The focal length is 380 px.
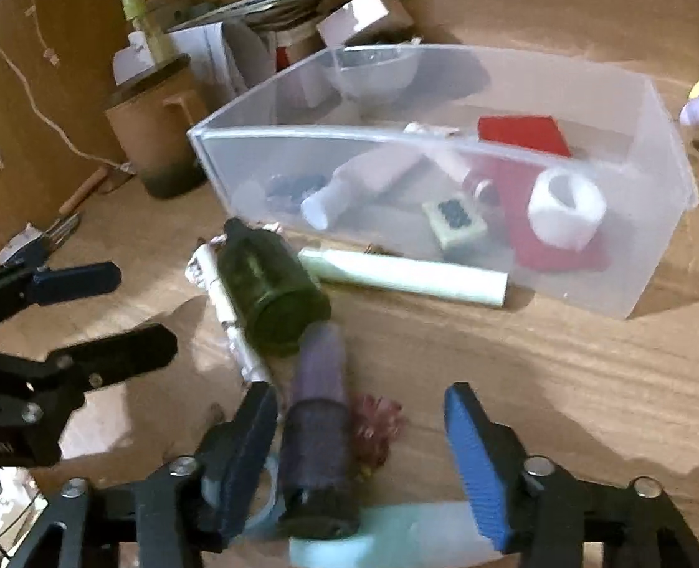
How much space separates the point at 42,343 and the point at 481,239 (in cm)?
32.0

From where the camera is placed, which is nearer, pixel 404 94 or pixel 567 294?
pixel 567 294

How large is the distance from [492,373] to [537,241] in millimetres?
59

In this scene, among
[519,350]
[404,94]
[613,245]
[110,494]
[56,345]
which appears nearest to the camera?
[110,494]

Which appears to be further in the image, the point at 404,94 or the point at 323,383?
the point at 404,94

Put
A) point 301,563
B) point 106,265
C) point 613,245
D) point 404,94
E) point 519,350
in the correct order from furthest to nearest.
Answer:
point 404,94
point 106,265
point 519,350
point 613,245
point 301,563

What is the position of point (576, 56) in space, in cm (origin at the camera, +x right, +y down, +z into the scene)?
(22.1, -22.7, 28.1)

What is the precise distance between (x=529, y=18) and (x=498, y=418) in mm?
363

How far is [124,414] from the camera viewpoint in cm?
17.2

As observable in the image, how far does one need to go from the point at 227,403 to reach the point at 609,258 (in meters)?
0.180

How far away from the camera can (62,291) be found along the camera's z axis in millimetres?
169

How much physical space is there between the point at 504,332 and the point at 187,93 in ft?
0.893

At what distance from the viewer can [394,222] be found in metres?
0.189

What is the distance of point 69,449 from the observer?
16.1 centimetres

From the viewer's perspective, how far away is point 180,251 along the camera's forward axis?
261 millimetres

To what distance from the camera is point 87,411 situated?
0.584ft

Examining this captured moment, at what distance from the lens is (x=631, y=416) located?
0.117 metres

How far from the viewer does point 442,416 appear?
0.141 meters

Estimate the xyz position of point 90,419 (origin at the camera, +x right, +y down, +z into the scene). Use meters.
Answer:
(-0.150, 0.076, 0.174)

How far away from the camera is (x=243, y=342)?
0.175 m

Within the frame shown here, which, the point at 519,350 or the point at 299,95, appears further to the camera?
the point at 299,95

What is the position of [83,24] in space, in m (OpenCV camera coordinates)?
(-0.341, -0.334, 0.316)
